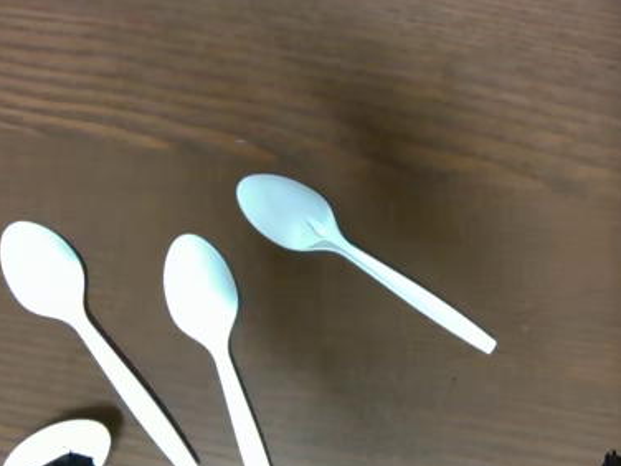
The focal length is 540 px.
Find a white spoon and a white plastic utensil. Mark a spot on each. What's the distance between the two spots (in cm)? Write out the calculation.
White spoon: pixel (199, 280), depth ≈ 29.1 cm
White plastic utensil: pixel (78, 437), depth ≈ 26.7 cm
Gap across the image ≈ 9.6 cm
Depth gap = 29.1 − 26.7 = 2.4 cm
Total distance = √(gap across the image² + depth gap²) = √(9.6² + 2.4²) = 9.9 cm
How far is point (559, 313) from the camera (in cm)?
30.2
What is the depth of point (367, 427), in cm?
28.4
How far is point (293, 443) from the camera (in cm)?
28.1
